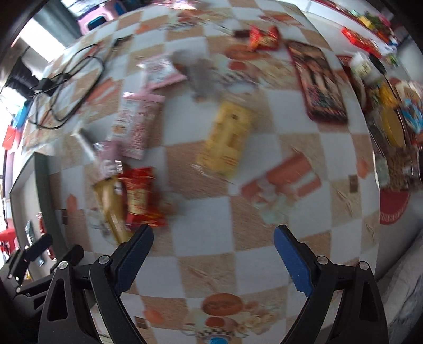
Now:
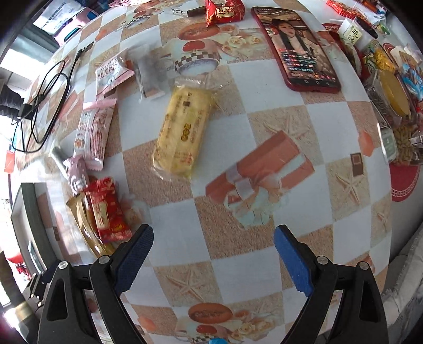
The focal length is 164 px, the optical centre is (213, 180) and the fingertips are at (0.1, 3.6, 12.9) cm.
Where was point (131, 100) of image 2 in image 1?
[177, 101]
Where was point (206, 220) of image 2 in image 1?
[235, 215]
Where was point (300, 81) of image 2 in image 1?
[319, 114]
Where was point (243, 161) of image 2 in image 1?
[271, 171]
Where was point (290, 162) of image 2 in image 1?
[305, 176]
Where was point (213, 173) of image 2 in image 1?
[247, 177]
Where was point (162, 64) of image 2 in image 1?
[209, 76]
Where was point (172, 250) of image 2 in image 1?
[199, 241]
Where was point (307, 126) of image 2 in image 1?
[319, 150]
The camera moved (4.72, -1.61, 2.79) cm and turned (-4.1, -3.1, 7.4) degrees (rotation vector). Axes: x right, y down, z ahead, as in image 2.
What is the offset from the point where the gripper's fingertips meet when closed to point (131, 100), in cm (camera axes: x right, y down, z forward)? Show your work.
Match in image 1: (177, 101)
Lens distortion: too large to triangulate
Depth by eye ≈ 15.9 cm
Right of the camera ≈ -9.7 cm
Down from the camera ≈ -9.5 cm
From the fingertips = (right, down, depth) - fingertips = (-9.7, -9.5, 15.9) - (0.1, 3.6, 12.9) = (-9.8, -13.1, 3.0) cm
Between the fingers? no
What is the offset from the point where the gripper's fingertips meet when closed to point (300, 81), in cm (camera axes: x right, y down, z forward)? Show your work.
Match in image 1: (319, 114)
Lens distortion: too large to triangulate
Depth by eye ≈ 14.4 cm
Right of the camera ≈ 10.1 cm
Down from the camera ≈ -11.5 cm
From the fingertips = (right, down, depth) - fingertips = (10.1, -11.5, 14.4) - (0.1, 3.6, 12.9) = (10.0, -15.1, 1.5) cm
Between the fingers? no
